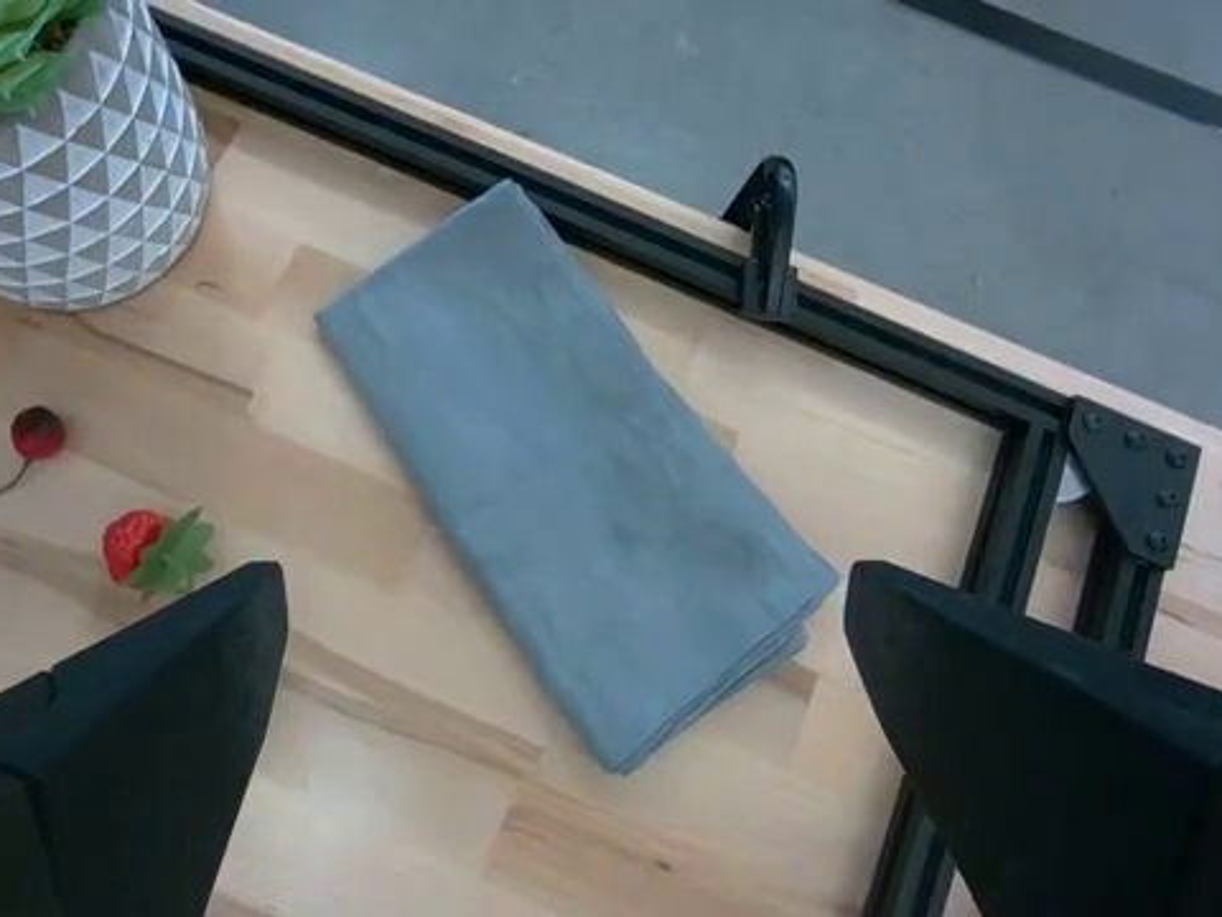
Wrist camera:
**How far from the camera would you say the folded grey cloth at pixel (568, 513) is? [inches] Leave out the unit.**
14.3

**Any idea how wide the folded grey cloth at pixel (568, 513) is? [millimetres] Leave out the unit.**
120

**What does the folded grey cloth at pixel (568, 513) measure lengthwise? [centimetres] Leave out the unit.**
23.8

